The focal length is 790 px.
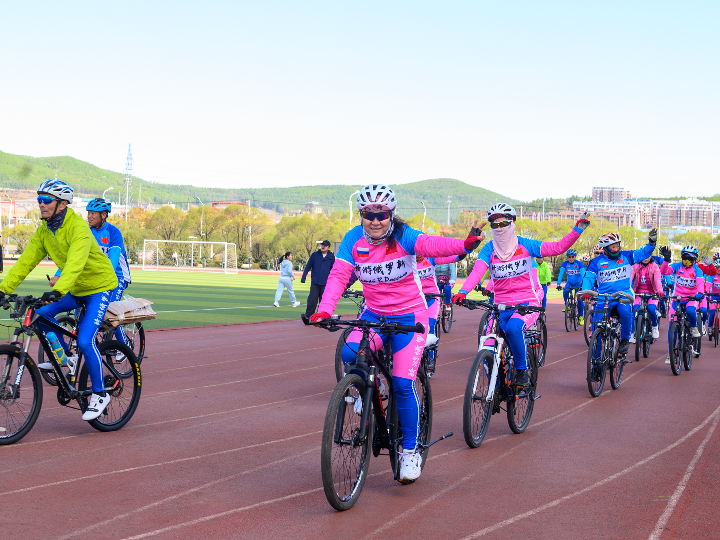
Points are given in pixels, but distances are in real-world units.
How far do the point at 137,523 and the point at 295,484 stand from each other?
1.22 meters

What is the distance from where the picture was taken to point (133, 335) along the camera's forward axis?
35.3 ft

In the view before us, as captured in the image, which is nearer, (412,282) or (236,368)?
(412,282)

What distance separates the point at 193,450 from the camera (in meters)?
6.23

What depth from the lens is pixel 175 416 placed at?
297 inches

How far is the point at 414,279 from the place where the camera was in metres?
5.28

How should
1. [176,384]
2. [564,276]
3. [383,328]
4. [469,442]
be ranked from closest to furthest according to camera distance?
1. [383,328]
2. [469,442]
3. [176,384]
4. [564,276]

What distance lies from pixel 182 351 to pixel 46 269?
146 feet

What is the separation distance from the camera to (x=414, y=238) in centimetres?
510

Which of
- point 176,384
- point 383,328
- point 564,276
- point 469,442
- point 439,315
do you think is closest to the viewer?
point 383,328

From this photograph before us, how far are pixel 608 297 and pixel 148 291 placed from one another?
23.9 meters

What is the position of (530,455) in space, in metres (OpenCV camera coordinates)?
(1.38, 1.50, 6.34)

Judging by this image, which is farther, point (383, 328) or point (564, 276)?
point (564, 276)

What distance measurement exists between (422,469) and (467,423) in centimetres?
87

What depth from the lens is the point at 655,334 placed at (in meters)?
13.3

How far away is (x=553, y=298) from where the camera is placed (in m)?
38.4

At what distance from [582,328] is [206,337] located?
35.4ft

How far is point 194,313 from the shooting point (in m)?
21.0

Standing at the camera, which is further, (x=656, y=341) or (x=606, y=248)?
(x=656, y=341)

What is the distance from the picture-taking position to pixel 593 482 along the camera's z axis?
18.3 feet

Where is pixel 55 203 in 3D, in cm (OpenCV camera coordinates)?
(-248, -54, 640)

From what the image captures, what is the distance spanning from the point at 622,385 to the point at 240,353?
5.93m

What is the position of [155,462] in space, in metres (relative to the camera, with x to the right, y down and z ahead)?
(-1.52, 1.43, 5.84)
